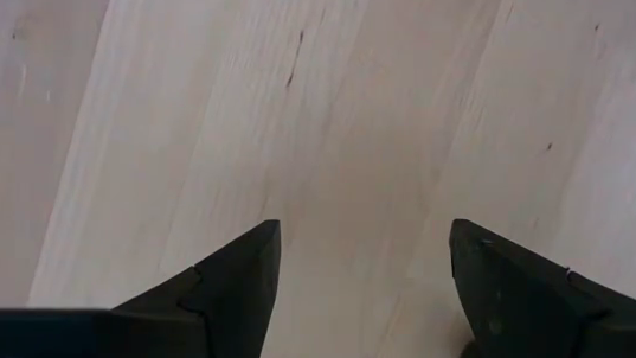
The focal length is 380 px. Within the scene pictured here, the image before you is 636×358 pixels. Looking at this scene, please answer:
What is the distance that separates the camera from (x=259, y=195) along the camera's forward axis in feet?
0.49

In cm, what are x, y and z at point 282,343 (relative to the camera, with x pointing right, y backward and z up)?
(-1.4, -15.4, -6.6)

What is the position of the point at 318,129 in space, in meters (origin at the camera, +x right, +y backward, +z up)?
(0.000, -0.146, 0.019)

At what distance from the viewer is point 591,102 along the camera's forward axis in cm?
14.3

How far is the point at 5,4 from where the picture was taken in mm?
144

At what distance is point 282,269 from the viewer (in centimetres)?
15.1

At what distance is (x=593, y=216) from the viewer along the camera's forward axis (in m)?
0.15

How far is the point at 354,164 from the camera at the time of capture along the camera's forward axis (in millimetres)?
147

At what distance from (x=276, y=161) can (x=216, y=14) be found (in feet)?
0.20

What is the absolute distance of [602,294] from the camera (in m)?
0.06

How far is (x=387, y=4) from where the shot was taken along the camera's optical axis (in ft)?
0.46

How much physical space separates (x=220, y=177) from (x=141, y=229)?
3.8 centimetres

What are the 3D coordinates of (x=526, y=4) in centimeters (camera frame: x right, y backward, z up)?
(7.8, -14.0, 6.5)

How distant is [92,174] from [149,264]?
0.04 meters

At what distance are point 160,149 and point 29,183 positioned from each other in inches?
2.13

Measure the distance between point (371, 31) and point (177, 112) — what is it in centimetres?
8.0

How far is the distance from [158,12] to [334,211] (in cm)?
10.1

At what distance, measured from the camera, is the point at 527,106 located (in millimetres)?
144
